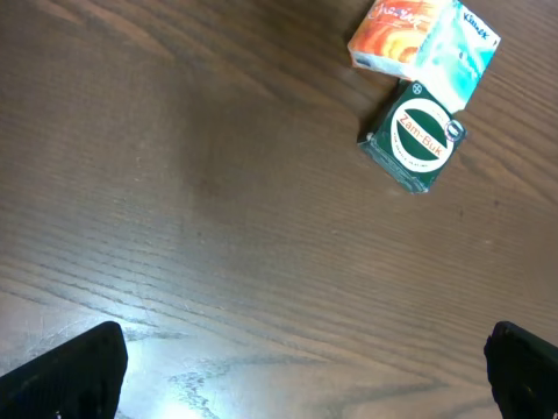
The orange pack near <386, 33> sits 26.0 centimeters from the camera.
Looking at the pale blue tissue pack near <457, 43> and point <550, 275>, what sits nearer the lens is the pale blue tissue pack near <457, 43>.
In this image, the depth of point <326, 92> is roughly 28.9 centimeters.
Measured from the camera, point <410, 255> is 30.6 centimeters away.
The Euclidean distance from the orange pack near <386, 33> to point <226, 33> measures 11.4 centimeters.
The estimated distance from point <410, 255> to the dark green box near <419, 137> is 9.6 centimeters.
The camera is separated from the dark green box near <419, 137> by 28.0 centimeters.
As far as I can tell, point <247, 42> is 27.7 centimeters from the camera.
